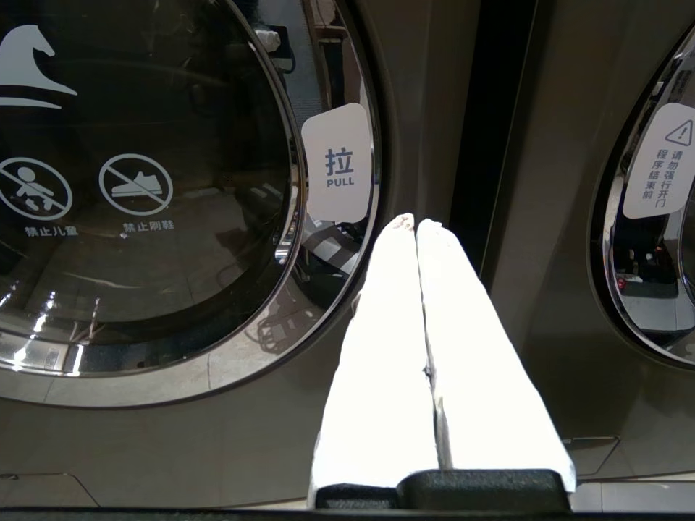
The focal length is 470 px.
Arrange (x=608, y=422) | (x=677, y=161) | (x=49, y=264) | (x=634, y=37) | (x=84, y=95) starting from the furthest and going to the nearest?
(x=608, y=422) > (x=49, y=264) > (x=677, y=161) > (x=84, y=95) > (x=634, y=37)

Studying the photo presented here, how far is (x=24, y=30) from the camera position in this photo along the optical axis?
1.041 feet

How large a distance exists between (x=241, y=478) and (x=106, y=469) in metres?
0.17

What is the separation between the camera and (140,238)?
41.4cm

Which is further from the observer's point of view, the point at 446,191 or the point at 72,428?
the point at 72,428

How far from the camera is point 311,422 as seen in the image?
23.58 inches

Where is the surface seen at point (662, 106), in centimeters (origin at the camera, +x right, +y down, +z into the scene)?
(23.8, -11.6, 34.5)

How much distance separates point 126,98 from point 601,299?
45.7cm

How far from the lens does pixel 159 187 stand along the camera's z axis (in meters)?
0.39

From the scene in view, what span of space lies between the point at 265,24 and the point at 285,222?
0.506ft

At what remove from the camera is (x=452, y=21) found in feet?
1.07

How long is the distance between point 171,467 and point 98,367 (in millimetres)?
214

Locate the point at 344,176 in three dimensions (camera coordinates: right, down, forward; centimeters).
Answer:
(-0.2, -6.8, 38.0)

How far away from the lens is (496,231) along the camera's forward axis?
459 mm

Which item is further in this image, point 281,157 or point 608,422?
point 608,422

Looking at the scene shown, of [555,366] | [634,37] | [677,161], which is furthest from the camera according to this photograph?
[555,366]

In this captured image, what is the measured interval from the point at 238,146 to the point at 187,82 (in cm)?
5.5

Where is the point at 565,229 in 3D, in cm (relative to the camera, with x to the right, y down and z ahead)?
(19.7, -2.9, 41.9)

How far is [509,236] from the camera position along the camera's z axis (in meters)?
0.45

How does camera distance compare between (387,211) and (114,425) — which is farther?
(114,425)

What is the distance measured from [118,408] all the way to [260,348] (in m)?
0.19

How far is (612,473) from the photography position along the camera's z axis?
28.28 inches

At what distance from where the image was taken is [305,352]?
0.51 m
